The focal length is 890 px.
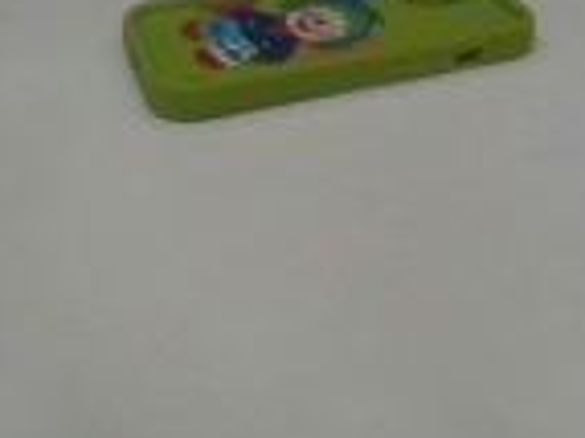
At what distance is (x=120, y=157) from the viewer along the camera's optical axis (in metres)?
0.293

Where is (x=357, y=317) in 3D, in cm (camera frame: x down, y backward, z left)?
(2.5, -23.3, -1.7)

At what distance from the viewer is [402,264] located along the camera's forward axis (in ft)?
0.817

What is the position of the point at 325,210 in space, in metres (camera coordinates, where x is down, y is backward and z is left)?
(-0.003, -0.268, -0.010)

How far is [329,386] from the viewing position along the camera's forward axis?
0.215 meters

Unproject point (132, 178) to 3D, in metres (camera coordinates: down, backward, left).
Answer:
(-0.013, -0.284, 0.051)

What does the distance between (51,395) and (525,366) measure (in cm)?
11.6

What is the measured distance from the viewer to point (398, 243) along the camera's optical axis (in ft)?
0.838

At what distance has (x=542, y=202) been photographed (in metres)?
0.268

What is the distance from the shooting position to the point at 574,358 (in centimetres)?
22.0

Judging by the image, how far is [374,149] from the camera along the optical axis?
292 mm

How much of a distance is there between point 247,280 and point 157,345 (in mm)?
32

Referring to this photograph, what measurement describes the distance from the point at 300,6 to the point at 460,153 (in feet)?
0.338

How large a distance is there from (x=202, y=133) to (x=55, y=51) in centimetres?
8.9

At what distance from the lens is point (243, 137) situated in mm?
300

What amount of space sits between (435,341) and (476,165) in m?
0.078

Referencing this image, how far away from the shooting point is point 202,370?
220mm
